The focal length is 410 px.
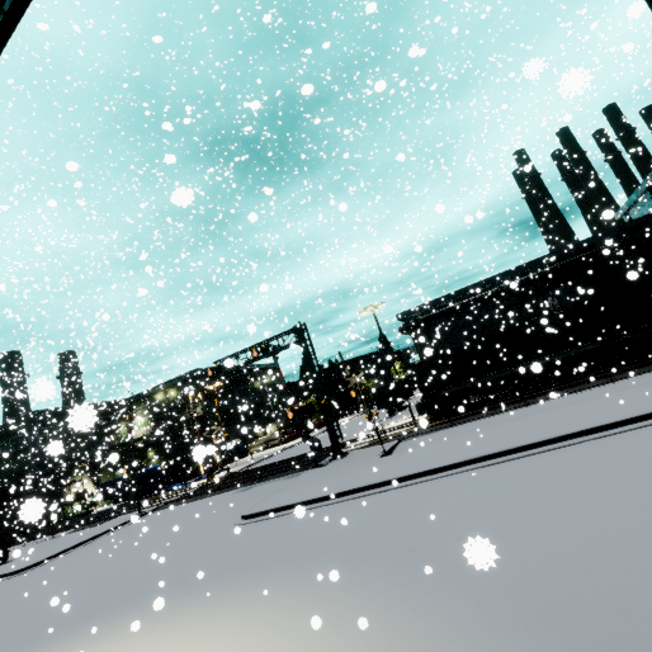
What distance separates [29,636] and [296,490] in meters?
10.7

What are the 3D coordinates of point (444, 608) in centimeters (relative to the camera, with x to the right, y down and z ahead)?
(179, 432, 674)

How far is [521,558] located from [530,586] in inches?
36.8

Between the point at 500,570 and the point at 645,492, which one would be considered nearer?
the point at 500,570

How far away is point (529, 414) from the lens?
21078 mm

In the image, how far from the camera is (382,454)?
22464 millimetres

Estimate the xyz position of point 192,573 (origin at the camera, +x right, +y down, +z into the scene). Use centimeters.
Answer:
(-416, 755, 1282)

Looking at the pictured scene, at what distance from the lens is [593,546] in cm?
719

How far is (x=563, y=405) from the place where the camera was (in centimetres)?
2049

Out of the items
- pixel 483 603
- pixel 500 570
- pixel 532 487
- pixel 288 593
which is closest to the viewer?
pixel 483 603

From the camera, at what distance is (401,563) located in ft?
28.9

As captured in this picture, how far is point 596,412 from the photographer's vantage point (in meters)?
15.5

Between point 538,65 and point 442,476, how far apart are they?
13.5 m

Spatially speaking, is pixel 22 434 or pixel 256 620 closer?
pixel 256 620

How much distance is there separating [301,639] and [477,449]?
34.6 ft

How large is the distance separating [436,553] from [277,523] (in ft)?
28.2

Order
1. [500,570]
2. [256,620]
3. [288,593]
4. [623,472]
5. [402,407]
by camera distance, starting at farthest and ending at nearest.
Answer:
[402,407]
[623,472]
[288,593]
[256,620]
[500,570]

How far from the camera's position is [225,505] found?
24134 mm

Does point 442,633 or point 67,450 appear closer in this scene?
point 442,633

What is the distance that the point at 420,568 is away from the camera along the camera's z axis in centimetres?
833

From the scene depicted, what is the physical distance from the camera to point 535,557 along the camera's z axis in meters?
7.40

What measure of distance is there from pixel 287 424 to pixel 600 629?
6805 centimetres

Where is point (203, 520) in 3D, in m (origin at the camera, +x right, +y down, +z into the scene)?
(-6.42, 9.98, 21.44)
